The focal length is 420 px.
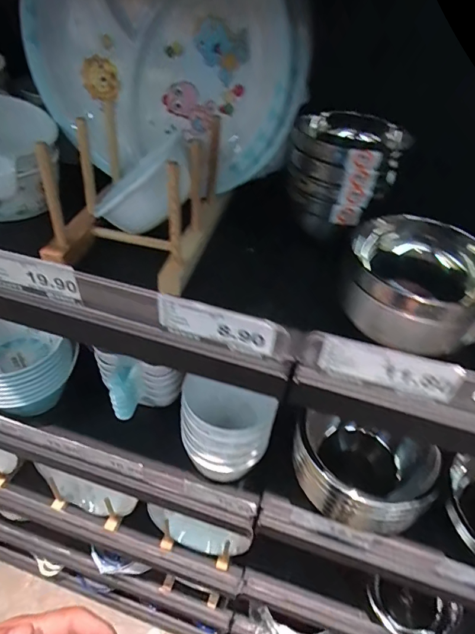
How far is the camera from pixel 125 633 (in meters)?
1.19

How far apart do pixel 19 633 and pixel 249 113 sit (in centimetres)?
44.0

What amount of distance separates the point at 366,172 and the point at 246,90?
0.460ft

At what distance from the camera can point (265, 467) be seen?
53.2 centimetres

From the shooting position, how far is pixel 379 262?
0.35 meters

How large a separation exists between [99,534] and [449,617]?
602 millimetres

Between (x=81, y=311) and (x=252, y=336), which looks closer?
(x=252, y=336)

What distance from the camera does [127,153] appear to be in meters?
0.45

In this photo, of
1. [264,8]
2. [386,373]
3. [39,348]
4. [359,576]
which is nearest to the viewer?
[386,373]

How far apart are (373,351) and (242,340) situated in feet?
0.31

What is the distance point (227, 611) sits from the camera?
3.040 feet

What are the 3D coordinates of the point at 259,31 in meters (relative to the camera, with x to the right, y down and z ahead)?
(0.019, -0.243, 0.359)

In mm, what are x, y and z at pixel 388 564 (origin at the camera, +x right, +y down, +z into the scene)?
(173, 284, 485)

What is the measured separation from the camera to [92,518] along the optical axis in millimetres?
783

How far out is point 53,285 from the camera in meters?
0.35

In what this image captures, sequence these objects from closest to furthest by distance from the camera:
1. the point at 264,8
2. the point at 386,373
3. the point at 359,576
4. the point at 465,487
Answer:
the point at 386,373 < the point at 264,8 < the point at 465,487 < the point at 359,576

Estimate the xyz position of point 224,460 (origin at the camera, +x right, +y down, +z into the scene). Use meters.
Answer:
(-0.015, 0.168, 0.495)

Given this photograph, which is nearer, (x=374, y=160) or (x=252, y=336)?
(x=252, y=336)

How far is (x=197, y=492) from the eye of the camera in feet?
1.74

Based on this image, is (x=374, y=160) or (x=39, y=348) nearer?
(x=374, y=160)

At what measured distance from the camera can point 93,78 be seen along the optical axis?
42.7cm

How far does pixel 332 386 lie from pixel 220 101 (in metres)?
0.30

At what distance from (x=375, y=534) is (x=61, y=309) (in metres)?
0.40
